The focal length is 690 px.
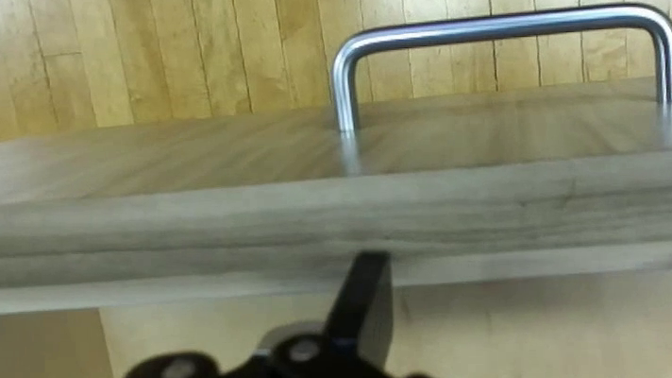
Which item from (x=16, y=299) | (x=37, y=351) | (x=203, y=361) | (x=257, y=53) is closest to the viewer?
(x=203, y=361)

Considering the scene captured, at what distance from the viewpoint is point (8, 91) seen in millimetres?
1066

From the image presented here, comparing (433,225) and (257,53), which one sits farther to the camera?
(257,53)

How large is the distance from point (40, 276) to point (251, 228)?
5.1 cm

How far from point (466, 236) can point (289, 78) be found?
0.85m

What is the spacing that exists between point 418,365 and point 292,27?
745 mm

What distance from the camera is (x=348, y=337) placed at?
4.68 inches

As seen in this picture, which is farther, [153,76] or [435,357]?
[153,76]

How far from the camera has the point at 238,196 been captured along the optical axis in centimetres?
15.4

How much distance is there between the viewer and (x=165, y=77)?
101.1cm

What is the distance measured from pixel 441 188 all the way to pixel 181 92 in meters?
0.91

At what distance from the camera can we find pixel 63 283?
0.17 meters

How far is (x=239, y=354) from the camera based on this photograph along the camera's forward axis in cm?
29.1

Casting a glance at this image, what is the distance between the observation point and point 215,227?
0.16 m

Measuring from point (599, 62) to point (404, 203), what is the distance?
0.82 meters

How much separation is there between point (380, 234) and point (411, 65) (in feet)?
2.65

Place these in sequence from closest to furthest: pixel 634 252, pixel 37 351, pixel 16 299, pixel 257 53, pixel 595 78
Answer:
1. pixel 634 252
2. pixel 16 299
3. pixel 37 351
4. pixel 595 78
5. pixel 257 53

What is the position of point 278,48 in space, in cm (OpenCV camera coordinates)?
(-7.4, -19.1, 96.7)

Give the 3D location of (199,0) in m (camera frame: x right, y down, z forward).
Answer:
(-0.179, -0.254, 0.977)

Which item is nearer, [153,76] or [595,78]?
[595,78]

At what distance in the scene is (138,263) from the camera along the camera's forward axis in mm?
163

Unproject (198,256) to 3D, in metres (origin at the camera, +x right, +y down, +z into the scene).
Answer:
(-0.030, 0.015, 0.160)

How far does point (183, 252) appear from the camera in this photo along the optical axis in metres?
0.16
